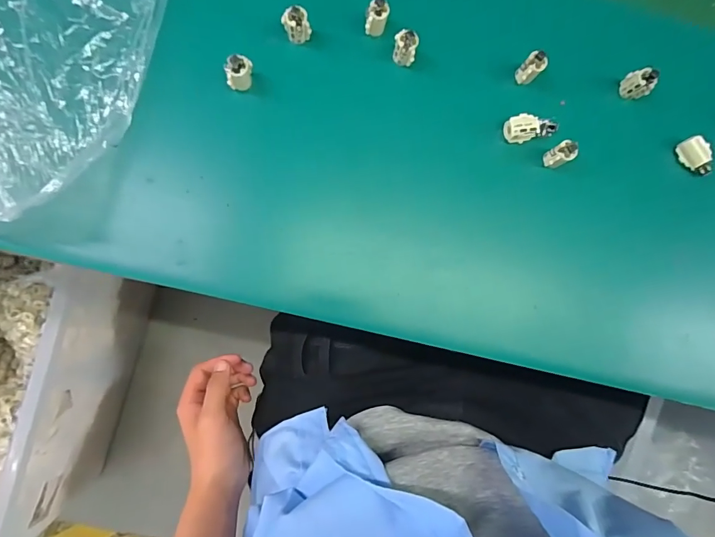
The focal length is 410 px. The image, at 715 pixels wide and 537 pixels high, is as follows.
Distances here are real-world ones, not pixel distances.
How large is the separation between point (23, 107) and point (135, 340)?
740 mm

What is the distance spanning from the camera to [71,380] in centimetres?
70.0

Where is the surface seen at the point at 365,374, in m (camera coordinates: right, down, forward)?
(0.008, 0.112, 0.436)

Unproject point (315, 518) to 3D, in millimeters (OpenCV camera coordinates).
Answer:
(-31, 185, 305)

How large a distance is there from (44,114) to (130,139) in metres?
0.054

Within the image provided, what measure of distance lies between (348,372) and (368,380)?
24mm

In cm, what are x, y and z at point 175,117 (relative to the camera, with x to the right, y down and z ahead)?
(-12.3, -10.2, 28.1)

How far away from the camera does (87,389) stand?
0.730 m

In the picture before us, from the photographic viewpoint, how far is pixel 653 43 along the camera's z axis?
0.327 meters

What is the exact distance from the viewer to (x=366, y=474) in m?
0.319

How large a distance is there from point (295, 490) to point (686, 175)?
1.372ft

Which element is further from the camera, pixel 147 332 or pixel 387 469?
pixel 147 332

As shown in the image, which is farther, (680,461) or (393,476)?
(680,461)

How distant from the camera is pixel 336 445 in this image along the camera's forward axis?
33.4 centimetres

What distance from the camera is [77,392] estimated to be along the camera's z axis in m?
0.709

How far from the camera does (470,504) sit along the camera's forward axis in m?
0.329

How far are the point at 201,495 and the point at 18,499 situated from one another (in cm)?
38.4

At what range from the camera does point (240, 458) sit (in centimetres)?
41.6

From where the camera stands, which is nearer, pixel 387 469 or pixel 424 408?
pixel 387 469

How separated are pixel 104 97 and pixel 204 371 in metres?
0.279

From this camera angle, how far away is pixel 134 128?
11.02 inches

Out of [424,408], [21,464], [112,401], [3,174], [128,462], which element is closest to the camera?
[3,174]

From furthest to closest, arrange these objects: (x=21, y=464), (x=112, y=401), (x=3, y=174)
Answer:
(x=112, y=401) → (x=21, y=464) → (x=3, y=174)
